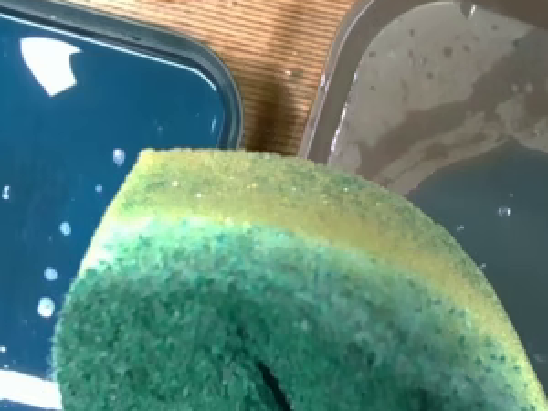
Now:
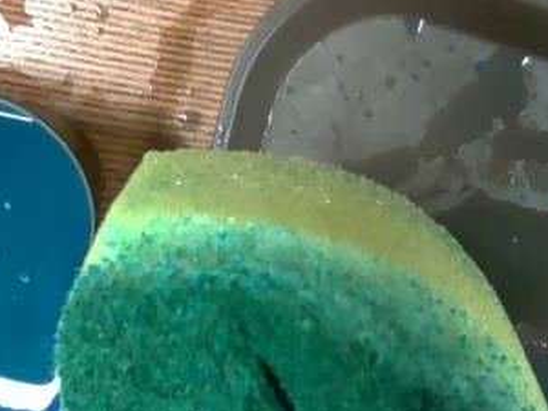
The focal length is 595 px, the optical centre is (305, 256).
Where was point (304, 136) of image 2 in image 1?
[380, 90]
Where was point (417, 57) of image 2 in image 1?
[469, 33]
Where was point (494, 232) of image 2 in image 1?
[522, 175]
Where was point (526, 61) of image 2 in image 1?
out of view
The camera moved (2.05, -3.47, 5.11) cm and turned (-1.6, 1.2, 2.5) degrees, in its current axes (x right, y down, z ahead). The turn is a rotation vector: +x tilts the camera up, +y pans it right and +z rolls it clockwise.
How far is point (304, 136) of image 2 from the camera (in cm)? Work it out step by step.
Match in image 1: (380, 90)
Lens distortion: small
With the camera's turn undone = (380, 90) rotated by (1.6, -1.2, -2.5) degrees = (360, 69)
Parallax in y = 69 − 136 = -67 px
Pixels from centre = 69 − 256 = -187 px
Depth = (focal length × move down − pixels from centre × move ahead) ÷ parallax = (595 × (-3.47) − (-187) × 5.11) ÷ (-67) = (-2064.65 − (-955.57)) ÷ (-67) = -1109.08 ÷ (-67) = 16.6 cm
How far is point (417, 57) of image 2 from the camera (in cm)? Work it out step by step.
Match in image 1: (469, 33)
Lens distortion: small
With the camera's turn undone = (469, 33) rotated by (1.6, -1.2, -2.5) degrees = (447, 8)
Parallax in y = 8 − 57 = -49 px
Pixels from centre = 8 − 256 = -248 px
Depth = (focal length × move down − pixels from centre × move ahead) ÷ parallax = (595 × (-3.47) − (-248) × 5.11) ÷ (-49) = (-2064.65 − (-1267.28)) ÷ (-49) = -797.37 ÷ (-49) = 16.3 cm
